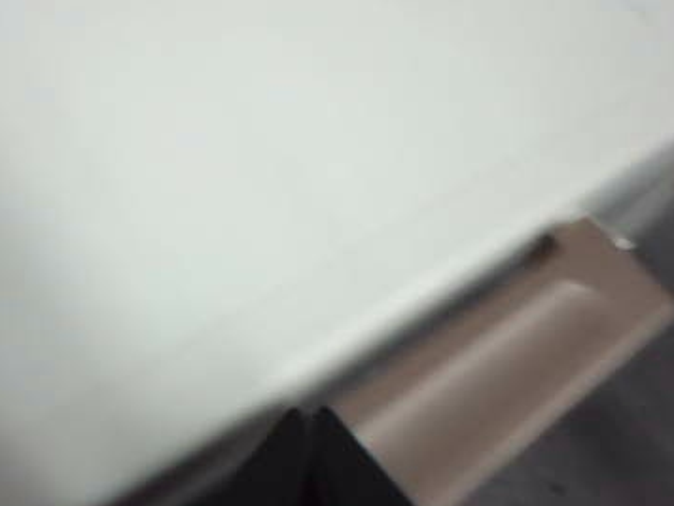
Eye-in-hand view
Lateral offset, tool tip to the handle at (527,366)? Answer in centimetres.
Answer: 3.7 right
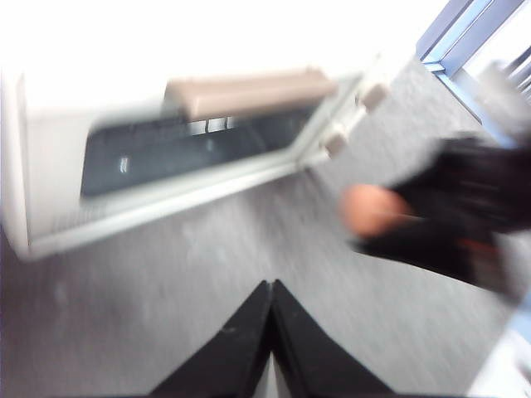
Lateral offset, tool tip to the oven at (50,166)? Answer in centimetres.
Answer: 13.2 left
